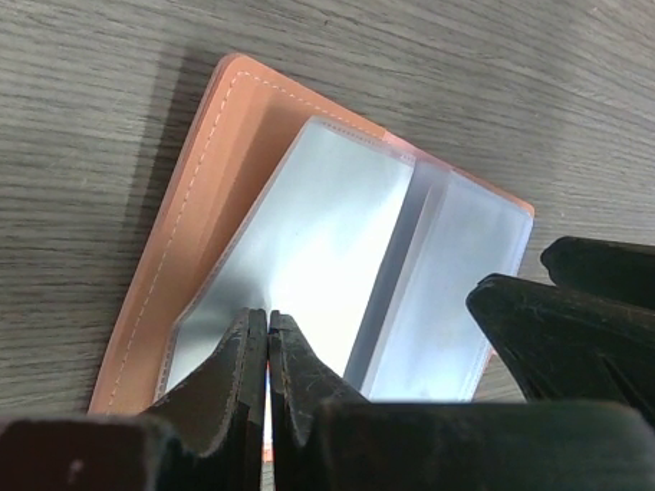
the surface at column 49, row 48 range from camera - 0.106 meters
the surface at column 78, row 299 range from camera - 0.122 meters
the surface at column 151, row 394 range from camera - 0.142 meters
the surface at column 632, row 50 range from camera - 0.254 meters
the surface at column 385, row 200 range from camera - 0.166 meters
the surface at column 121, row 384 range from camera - 0.134 meters
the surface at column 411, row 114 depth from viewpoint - 0.176 meters
